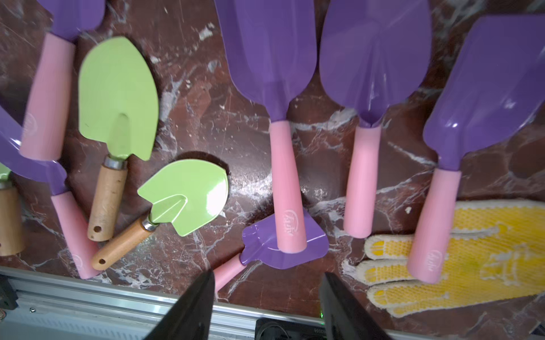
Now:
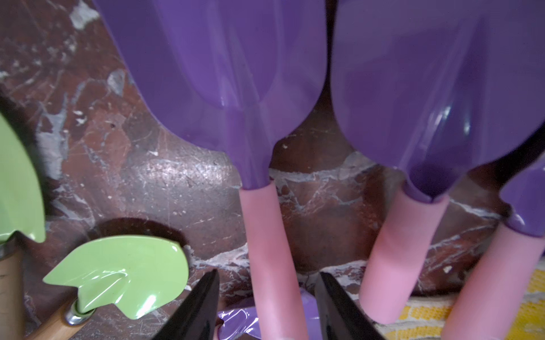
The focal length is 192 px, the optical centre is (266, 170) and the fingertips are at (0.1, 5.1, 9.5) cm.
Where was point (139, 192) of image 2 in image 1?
[208, 133]
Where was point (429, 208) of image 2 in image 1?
[370, 132]
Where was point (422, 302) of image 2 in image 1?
[391, 237]
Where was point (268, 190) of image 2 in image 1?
[285, 123]
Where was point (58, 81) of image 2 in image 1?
[183, 64]
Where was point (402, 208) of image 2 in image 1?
[358, 132]
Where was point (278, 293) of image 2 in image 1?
[286, 189]
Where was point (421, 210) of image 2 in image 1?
[366, 133]
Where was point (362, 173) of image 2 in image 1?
[341, 126]
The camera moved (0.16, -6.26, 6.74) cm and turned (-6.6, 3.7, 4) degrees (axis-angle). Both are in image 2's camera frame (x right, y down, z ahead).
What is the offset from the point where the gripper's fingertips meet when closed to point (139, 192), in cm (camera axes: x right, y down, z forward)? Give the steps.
Same point in image 1: (208, 133)
Lens distortion: small
With the camera's turn undone = (208, 133) rotated by (6.6, -3.7, -4) degrees = (189, 113)
Disparity in y = 113 - 192 = -79 px
Pixels from centre = 113 - 170 = -57 px
Depth = (focal length * move down - pixels from centre * move ahead) / disparity = (192 * (-6.26) - (-57) * 6.74) / (-79) = (-1201.92 - (-384.18)) / (-79) = -817.74 / (-79) = 10.4 cm
Right of the camera = (x - centre x) * depth / focal length = (139 - 266) * 10.4 / 192 = -6.9 cm
Down from the camera = (y - centre y) * depth / focal length = (192 - 170) * 10.4 / 192 = 1.2 cm
Offset = (right, down, depth) - fingertips = (-6.9, 1.2, 10.4) - (0.1, 5.1, 9.5) = (-7.0, -3.9, 0.9) cm
Between the fingers? no
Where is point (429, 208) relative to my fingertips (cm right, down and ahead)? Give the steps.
Same point in image 1: (370, 132)
Lens distortion: small
With the camera's turn undone = (370, 132) rotated by (6.6, -3.7, -4) degrees = (354, 103)
Disparity in y = 103 - 208 = -105 px
Pixels from centre = 103 - 170 = -67 px
Depth = (focal length * move down - pixels from centre * move ahead) / disparity = (192 * (-6.26) - (-67) * 6.74) / (-105) = (-1201.92 - (-451.58)) / (-105) = -750.34 / (-105) = 7.1 cm
Right of the camera = (x - centre x) * depth / focal length = (429 - 266) * 7.1 / 192 = 6.0 cm
Down from the camera = (y - centre y) * depth / focal length = (208 - 170) * 7.1 / 192 = 1.4 cm
Offset = (right, down, depth) - fingertips = (6.0, 1.4, 7.1) - (0.1, 5.1, 9.5) = (5.9, -3.7, -2.4) cm
Between the fingers? no
